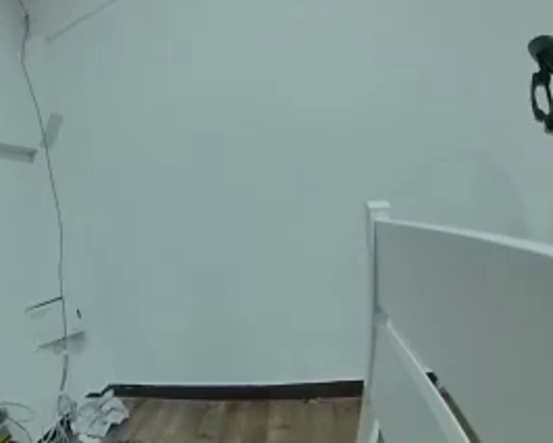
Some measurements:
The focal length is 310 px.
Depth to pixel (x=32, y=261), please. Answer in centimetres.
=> Around 107.7 cm
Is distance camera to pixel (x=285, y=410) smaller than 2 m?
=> Yep
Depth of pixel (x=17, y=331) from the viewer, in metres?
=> Around 0.894 m
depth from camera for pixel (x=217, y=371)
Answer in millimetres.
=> Around 1349 mm
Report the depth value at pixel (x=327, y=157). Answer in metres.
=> Around 1.304 m
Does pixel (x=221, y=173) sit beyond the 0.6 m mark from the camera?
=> Yep
